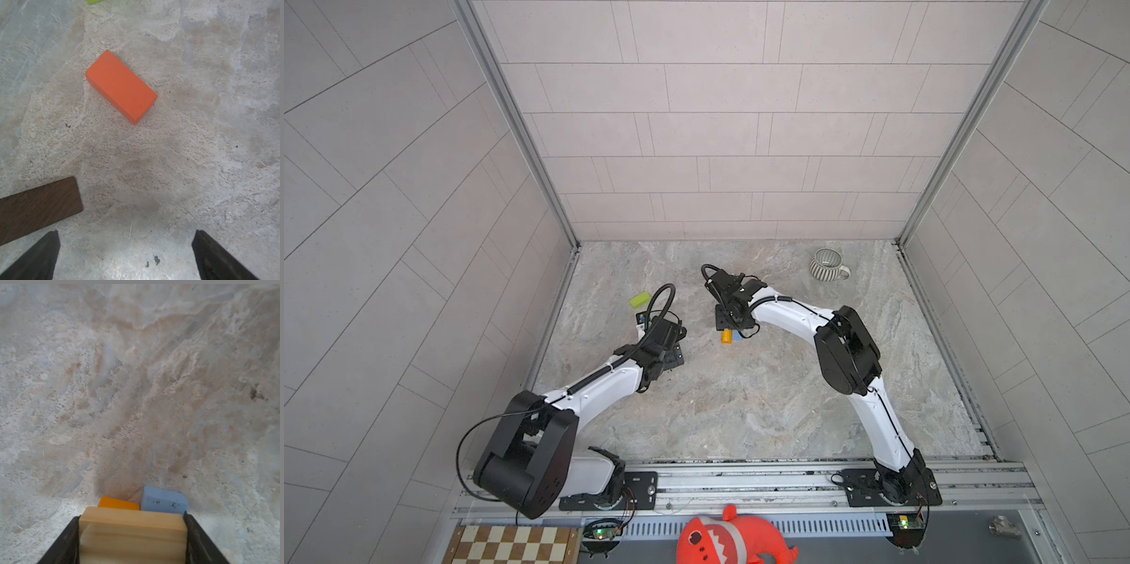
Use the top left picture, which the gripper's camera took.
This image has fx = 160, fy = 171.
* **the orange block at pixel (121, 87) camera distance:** 13.6 cm
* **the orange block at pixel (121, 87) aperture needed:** 3.2 cm
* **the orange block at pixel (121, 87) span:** 6.1 cm
